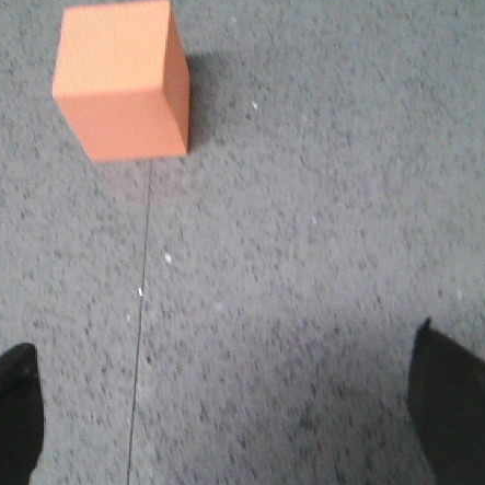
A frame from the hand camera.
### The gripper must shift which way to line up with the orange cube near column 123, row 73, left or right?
Confirmed: left.

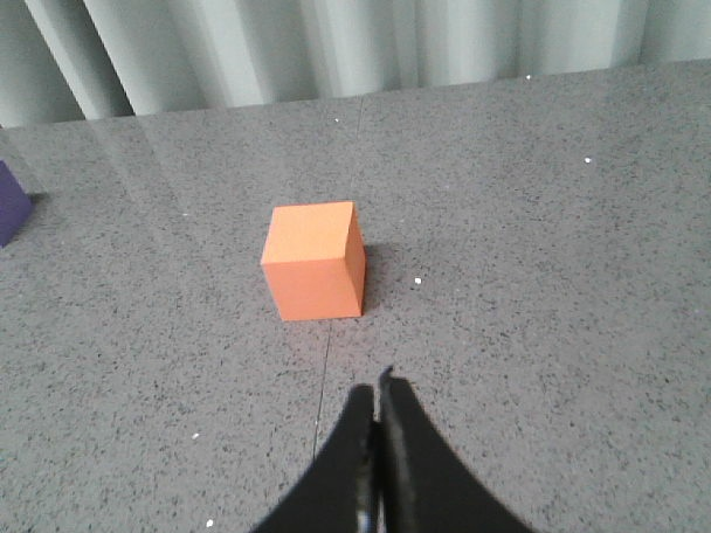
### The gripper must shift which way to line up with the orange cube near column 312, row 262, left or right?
Confirmed: left.

